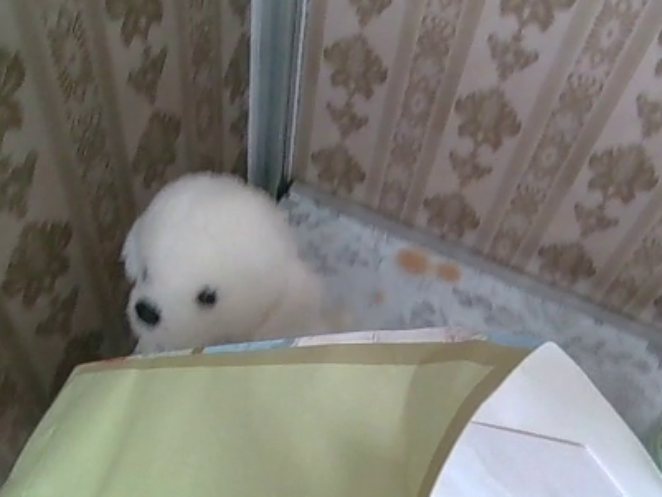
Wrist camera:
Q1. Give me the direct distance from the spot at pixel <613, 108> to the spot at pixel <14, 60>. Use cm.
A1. My estimate is 46.9cm.

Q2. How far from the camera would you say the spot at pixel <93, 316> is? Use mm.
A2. It's 562mm away.

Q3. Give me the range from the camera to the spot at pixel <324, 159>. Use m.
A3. Depth: 0.764m.

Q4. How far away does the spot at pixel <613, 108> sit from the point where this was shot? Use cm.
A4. The camera is 57.0cm from the spot at pixel <613, 108>.

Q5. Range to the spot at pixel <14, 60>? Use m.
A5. Its depth is about 0.375m.

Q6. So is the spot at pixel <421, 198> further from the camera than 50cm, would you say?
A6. yes

